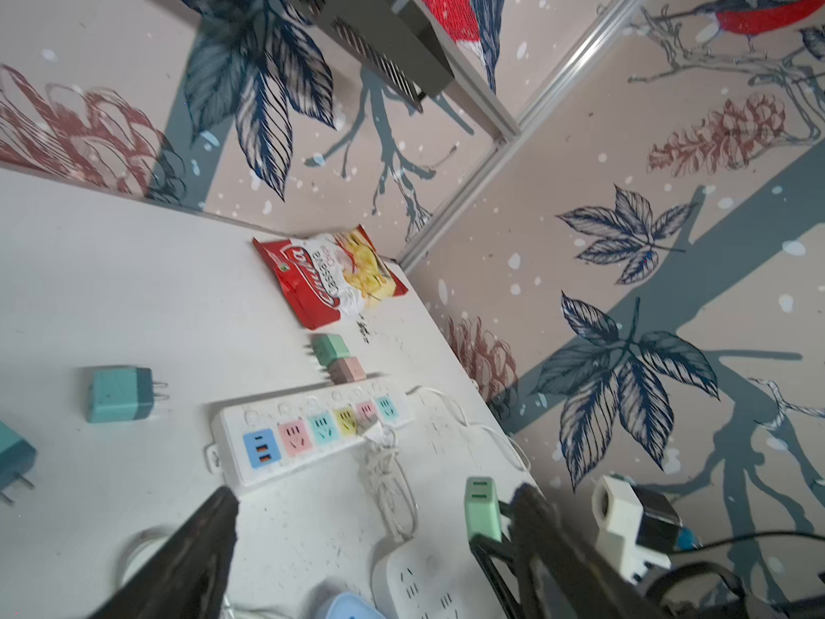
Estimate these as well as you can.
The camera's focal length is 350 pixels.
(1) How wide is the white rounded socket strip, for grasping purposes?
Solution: 7.7cm
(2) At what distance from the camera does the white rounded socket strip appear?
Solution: 37.6cm
